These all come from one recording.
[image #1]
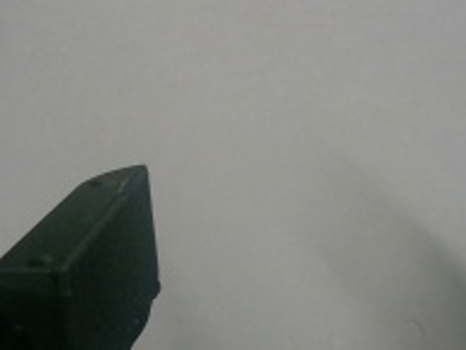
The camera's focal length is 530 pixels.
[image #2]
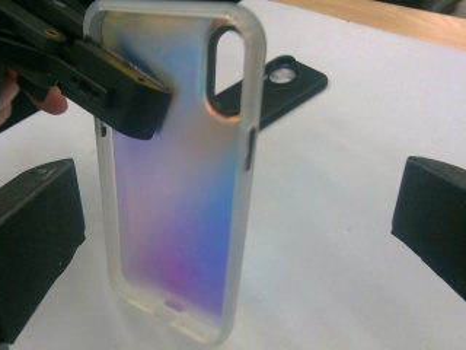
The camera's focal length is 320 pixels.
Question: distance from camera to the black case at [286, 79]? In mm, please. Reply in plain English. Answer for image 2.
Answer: About 363 millimeters.

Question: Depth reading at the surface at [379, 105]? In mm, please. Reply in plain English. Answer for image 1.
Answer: Close to 163 millimeters.

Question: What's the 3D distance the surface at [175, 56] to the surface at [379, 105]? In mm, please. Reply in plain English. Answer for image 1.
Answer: They're about 85 millimeters apart.

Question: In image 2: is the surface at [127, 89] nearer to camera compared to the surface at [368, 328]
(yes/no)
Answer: Yes.

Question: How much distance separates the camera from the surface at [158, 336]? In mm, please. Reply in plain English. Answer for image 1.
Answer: The camera is 157 millimeters from the surface at [158, 336].

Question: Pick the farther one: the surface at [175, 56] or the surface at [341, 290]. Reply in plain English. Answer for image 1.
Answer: Looks like the surface at [175, 56].

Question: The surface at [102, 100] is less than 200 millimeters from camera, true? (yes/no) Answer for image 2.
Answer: Yes.

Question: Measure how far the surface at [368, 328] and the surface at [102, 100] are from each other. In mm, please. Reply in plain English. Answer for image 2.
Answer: Straight line: 193 millimeters.

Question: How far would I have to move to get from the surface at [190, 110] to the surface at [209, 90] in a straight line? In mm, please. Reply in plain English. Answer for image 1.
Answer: approx 10 millimeters

